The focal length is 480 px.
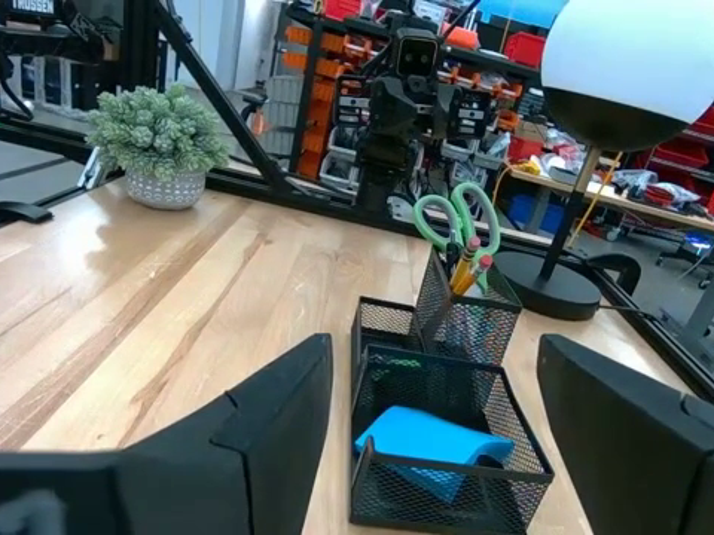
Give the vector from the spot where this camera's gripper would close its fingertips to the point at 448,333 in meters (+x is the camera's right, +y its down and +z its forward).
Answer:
(0.055, 0.033, 0.268)

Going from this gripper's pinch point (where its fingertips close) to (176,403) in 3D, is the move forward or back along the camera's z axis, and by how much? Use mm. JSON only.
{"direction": "forward", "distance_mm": 213}

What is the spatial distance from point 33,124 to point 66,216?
32.2 centimetres

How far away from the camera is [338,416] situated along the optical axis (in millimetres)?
342

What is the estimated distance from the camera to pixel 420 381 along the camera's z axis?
1.182 ft

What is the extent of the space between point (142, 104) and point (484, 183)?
6.458 feet

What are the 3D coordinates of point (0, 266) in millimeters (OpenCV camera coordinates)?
(-302, -1, 425)

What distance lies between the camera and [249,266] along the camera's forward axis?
529mm

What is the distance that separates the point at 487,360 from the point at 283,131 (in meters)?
2.593

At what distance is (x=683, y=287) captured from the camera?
3.687 metres

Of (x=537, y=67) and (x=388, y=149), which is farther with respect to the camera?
(x=537, y=67)

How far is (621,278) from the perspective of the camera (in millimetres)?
755

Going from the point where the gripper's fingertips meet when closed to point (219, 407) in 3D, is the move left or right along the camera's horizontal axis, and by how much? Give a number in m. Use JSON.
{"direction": "left", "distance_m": 0.037}

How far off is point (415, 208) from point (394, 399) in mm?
166

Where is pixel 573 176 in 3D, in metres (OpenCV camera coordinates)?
(1.061, -0.448, 2.296)

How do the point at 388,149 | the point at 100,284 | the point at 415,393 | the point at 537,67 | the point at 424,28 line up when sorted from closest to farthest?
the point at 415,393 → the point at 100,284 → the point at 424,28 → the point at 388,149 → the point at 537,67

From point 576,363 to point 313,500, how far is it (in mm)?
230

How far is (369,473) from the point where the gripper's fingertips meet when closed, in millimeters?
192

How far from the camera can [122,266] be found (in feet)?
1.544

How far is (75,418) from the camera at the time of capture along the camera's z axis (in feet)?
0.963

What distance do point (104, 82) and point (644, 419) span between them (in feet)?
2.774

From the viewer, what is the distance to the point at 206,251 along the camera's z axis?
0.541 metres

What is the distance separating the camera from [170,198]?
0.601 metres

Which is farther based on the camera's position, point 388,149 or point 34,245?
point 388,149

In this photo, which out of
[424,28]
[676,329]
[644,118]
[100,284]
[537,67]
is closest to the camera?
[100,284]

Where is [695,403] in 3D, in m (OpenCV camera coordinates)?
(0.050, 0.020, 0.068)

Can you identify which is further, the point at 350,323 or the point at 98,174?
the point at 98,174
